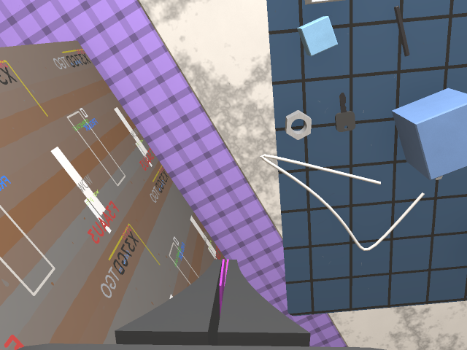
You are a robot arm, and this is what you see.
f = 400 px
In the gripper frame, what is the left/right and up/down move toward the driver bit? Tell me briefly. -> About 15.9 centimetres right and 10.2 centimetres up.
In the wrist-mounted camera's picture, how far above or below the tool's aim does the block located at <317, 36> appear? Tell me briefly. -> Move 9.8 centimetres up.
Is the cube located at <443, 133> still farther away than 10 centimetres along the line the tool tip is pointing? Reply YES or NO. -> YES.
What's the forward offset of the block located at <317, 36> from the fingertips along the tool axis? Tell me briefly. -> 24.3 centimetres or so.
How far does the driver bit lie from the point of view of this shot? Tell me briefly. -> I'd estimate 39.4 centimetres.
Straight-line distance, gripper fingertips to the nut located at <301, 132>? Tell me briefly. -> Around 26.9 centimetres to the nut located at <301, 132>.
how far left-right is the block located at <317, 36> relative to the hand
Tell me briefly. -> 7.3 centimetres right.
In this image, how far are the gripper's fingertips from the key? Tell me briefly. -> The gap is 29.1 centimetres.
